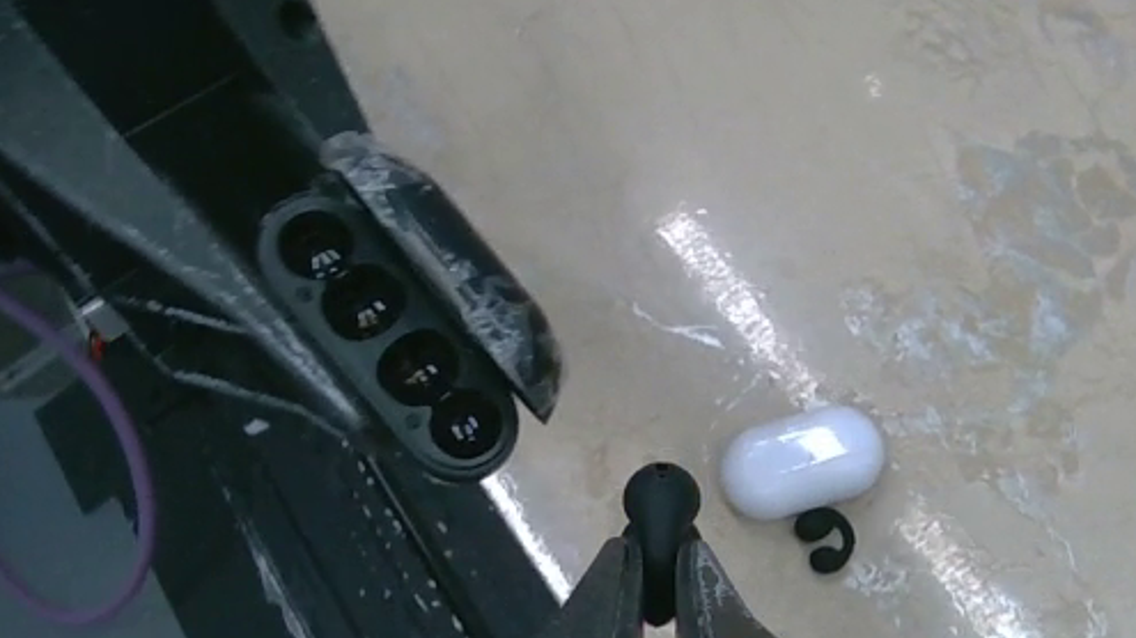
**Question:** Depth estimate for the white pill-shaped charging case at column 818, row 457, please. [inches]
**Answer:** 14.2 in

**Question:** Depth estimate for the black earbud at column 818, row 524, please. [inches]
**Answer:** 14.5 in

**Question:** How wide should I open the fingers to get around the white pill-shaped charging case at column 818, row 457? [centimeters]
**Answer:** 3.7 cm

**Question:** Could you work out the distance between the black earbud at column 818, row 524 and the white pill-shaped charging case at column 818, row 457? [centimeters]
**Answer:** 2.8 cm

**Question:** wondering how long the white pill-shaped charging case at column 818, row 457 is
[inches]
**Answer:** 2.6 in

